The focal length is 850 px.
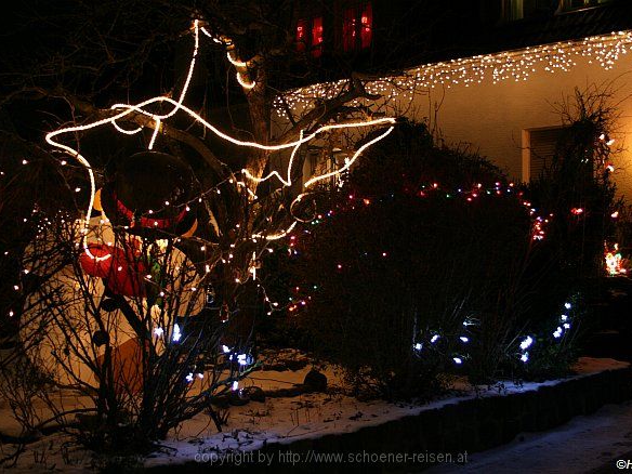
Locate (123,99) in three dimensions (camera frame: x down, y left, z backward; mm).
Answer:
(-2787, 3879, -17145)

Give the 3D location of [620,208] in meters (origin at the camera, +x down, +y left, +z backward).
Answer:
(-0.46, -4.87, -13.43)

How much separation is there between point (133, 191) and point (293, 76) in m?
3.82

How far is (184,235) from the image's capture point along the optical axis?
8.55 meters

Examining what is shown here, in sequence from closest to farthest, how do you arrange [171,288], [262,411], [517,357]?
[171,288]
[262,411]
[517,357]

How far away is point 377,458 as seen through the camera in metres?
6.47

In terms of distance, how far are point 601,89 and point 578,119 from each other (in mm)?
611

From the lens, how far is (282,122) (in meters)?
17.4

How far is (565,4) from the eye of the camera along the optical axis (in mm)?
14376

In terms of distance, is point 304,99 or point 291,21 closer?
point 291,21

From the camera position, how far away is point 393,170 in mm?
8512

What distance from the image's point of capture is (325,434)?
6.14m

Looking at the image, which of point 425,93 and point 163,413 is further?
point 425,93

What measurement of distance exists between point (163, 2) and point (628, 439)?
654cm

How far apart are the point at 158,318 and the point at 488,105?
418 inches

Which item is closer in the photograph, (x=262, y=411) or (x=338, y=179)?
(x=262, y=411)

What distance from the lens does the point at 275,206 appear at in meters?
8.29

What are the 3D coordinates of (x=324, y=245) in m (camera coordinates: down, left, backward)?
(0.08, -0.08, -8.09)

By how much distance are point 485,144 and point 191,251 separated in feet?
28.8

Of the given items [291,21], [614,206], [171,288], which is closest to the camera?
[171,288]

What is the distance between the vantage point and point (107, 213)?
7430mm

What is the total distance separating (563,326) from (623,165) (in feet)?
18.2

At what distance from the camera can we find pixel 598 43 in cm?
1365
